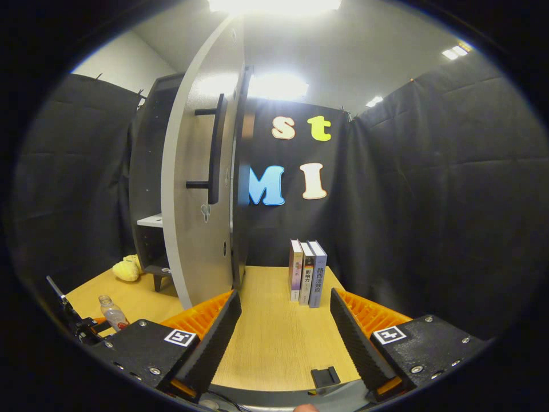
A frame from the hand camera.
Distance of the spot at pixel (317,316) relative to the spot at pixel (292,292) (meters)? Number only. 0.150
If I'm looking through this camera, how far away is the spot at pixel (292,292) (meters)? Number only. 0.623
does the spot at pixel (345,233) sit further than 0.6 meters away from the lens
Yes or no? Yes
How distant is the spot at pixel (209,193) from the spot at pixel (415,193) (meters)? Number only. 0.841
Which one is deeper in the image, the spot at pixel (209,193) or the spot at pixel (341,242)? spot at pixel (341,242)
